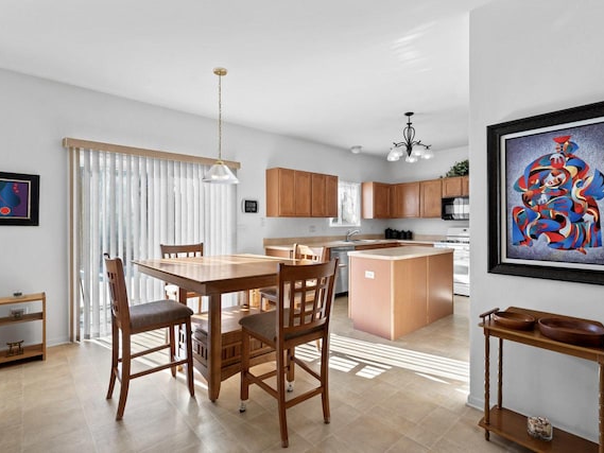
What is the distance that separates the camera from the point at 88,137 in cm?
360

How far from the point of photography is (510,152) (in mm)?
1997

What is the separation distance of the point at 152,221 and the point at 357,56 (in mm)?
2854

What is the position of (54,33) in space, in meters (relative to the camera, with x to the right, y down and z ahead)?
(-1.84, -1.44, 2.57)

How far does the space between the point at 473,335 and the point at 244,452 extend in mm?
1564

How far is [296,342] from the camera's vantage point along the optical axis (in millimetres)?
1973

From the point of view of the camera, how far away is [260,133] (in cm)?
513

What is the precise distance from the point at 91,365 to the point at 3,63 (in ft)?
9.07

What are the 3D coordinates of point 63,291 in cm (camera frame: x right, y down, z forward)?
(-241, 65, 349)

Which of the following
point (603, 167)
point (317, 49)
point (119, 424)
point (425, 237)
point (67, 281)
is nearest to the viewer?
point (603, 167)

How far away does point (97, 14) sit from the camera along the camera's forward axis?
2318 millimetres

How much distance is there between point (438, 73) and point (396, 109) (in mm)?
1054

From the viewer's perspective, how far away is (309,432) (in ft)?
6.42

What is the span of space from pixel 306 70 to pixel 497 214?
2.09 metres

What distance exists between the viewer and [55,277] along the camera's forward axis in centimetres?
345

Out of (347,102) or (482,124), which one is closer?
(482,124)

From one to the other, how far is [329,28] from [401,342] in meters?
2.91

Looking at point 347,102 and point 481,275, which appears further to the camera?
point 347,102

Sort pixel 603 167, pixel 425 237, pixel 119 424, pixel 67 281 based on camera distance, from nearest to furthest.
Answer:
1. pixel 603 167
2. pixel 119 424
3. pixel 67 281
4. pixel 425 237

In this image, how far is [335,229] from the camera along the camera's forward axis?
6.45 m

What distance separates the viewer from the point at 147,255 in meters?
3.95

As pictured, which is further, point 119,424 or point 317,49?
point 317,49

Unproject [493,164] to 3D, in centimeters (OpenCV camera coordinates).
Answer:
(120, -39, 207)
